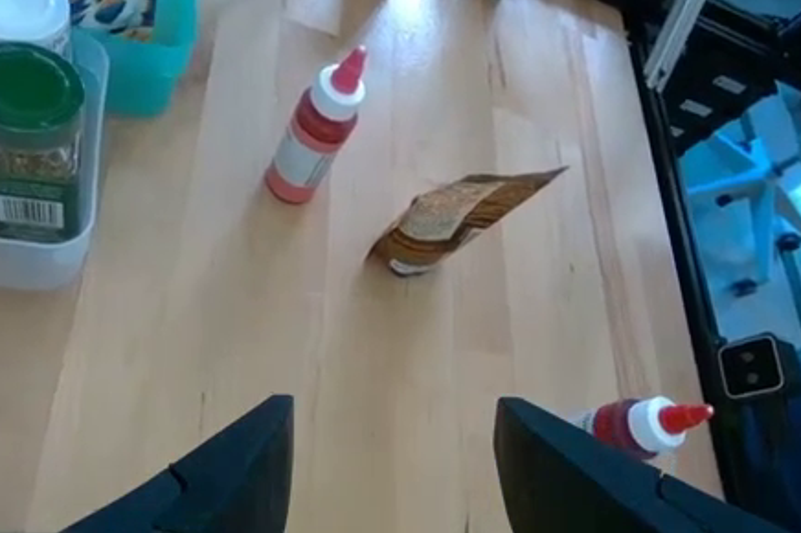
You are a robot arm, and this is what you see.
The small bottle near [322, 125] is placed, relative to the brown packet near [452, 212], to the left in this shot.
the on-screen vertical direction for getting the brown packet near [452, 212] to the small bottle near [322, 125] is up
